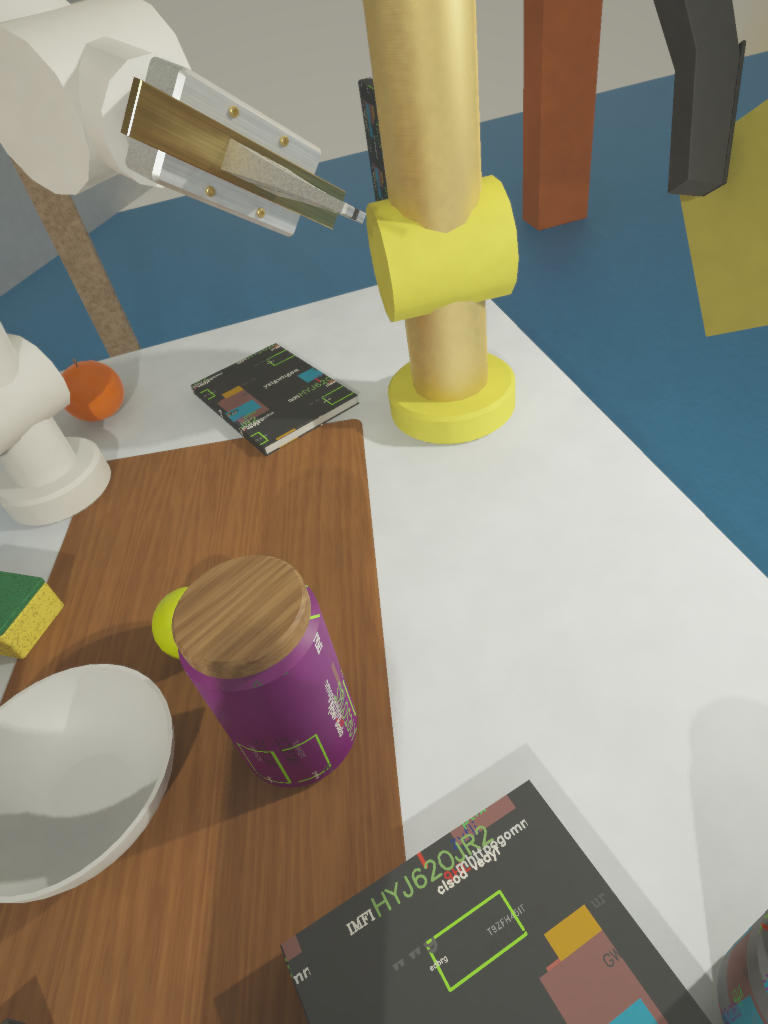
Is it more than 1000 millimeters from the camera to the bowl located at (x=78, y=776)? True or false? false
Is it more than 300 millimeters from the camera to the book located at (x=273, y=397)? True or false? true
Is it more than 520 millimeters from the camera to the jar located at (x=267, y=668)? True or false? false
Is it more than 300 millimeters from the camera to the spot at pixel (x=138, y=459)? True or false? true
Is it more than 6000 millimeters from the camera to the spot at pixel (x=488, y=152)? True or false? false
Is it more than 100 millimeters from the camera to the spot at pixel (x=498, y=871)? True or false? true
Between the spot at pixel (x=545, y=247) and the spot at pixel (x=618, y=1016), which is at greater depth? The spot at pixel (x=545, y=247) is more distant.
